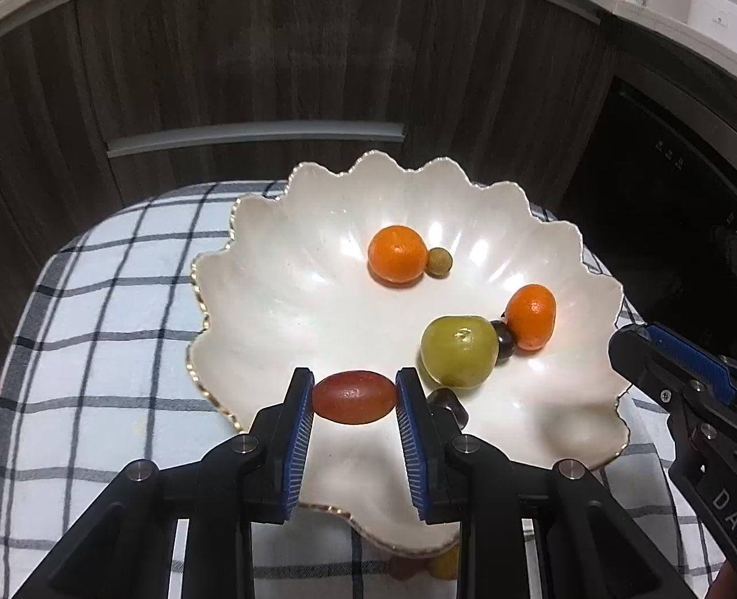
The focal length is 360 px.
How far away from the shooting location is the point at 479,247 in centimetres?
28.9

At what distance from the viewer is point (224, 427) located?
0.195 m

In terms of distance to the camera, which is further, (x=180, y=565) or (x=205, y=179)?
(x=205, y=179)

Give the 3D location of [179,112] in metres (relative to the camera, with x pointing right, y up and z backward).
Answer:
(-0.329, 0.327, -0.493)

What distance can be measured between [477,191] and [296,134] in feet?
1.359

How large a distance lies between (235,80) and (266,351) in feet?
1.632

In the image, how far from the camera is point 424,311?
0.860 ft

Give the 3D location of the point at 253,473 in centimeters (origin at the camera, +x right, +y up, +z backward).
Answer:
(-2.5, -3.8, -6.8)

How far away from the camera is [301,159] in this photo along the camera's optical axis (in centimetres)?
61.6

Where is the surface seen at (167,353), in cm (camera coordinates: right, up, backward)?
(-14.0, -3.9, -21.7)

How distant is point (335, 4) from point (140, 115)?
39.0 cm

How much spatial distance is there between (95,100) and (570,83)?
907 millimetres

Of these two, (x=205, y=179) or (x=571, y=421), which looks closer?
(x=571, y=421)

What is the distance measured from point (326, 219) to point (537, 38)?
55.8 centimetres

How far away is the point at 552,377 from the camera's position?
22.4 centimetres

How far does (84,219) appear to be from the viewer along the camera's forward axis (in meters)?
0.606

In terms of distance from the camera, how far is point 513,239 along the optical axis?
277 mm

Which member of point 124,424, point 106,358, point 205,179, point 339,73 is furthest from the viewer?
point 205,179

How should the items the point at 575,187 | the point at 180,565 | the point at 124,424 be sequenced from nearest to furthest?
1. the point at 180,565
2. the point at 124,424
3. the point at 575,187

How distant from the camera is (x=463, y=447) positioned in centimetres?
7.6

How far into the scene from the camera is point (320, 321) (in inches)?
9.72

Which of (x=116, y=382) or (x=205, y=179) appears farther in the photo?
(x=205, y=179)

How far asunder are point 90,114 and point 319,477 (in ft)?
2.308
